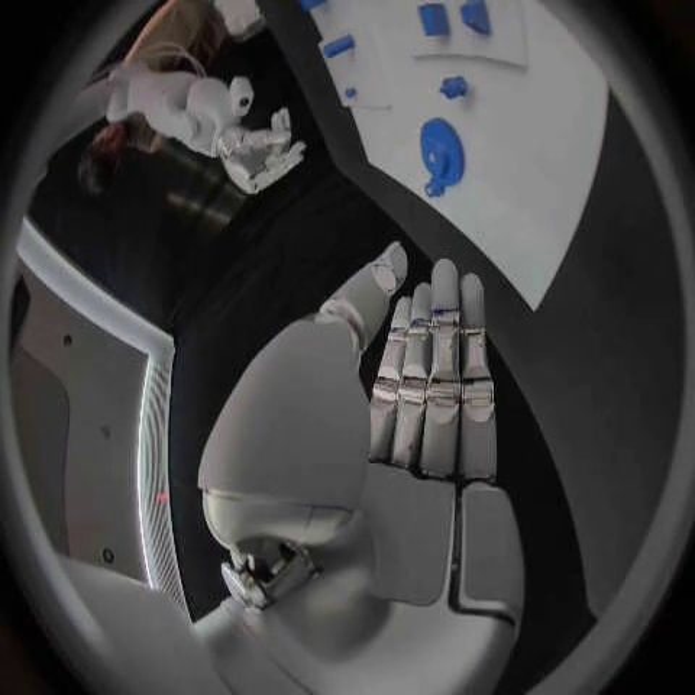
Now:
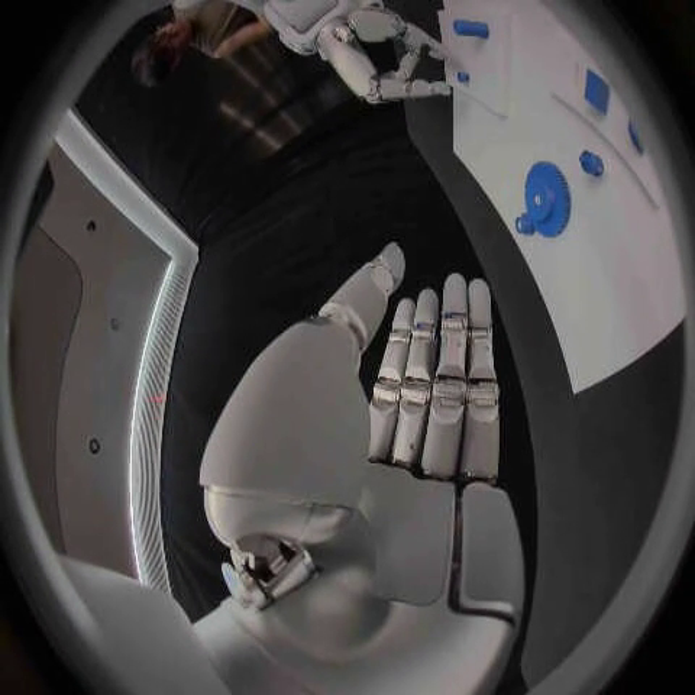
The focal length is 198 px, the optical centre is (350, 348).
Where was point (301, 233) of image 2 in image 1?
[264, 293]
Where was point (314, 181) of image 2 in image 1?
[267, 241]
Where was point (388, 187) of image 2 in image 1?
[333, 222]
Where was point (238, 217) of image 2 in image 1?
[204, 298]
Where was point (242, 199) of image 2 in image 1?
[205, 279]
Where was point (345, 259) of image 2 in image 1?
[307, 303]
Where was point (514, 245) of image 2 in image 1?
[435, 213]
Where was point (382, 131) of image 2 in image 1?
[318, 173]
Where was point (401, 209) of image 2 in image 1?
[348, 237]
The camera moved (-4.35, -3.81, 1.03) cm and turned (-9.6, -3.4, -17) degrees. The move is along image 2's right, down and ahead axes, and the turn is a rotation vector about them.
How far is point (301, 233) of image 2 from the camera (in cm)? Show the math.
In image 1: (264, 293)
Lens distortion: too large to triangulate
Depth by eye: about 93.7 cm
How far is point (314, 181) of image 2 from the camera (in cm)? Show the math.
In image 1: (267, 241)
Lens distortion: too large to triangulate
Depth by eye: about 102.3 cm
